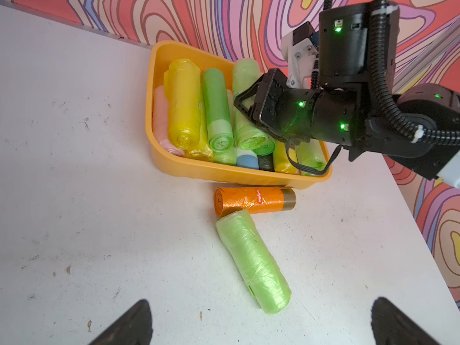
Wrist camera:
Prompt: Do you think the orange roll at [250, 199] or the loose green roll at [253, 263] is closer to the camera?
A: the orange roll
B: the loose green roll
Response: B

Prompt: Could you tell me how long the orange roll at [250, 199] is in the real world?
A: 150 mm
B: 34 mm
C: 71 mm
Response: A

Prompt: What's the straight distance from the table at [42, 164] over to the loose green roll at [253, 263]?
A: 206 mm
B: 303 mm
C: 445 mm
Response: B

